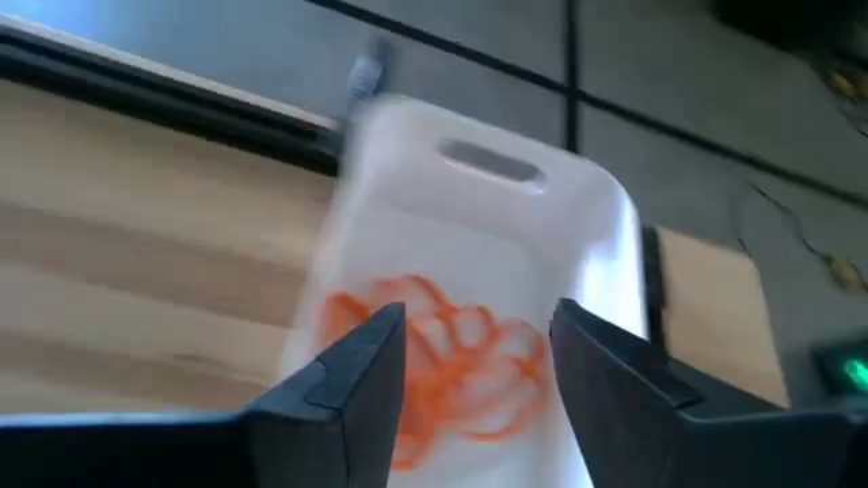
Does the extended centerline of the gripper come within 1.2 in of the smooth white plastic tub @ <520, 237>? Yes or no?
no
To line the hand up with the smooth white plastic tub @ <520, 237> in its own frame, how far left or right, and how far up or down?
right: 1.4 in; down: 1.4 in
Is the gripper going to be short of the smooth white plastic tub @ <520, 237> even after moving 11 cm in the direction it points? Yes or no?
yes
